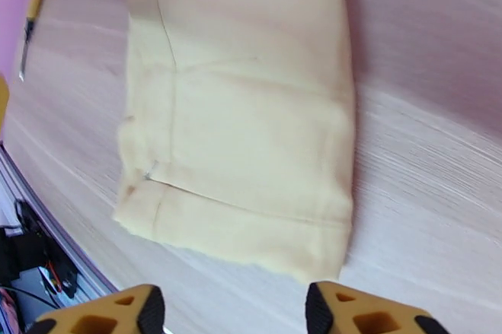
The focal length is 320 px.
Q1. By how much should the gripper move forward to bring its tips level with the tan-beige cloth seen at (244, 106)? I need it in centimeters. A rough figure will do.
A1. Moving straight along its axis, the tool tip reaches the level of the tan-beige cloth seen at (244, 106) after 15 centimeters.

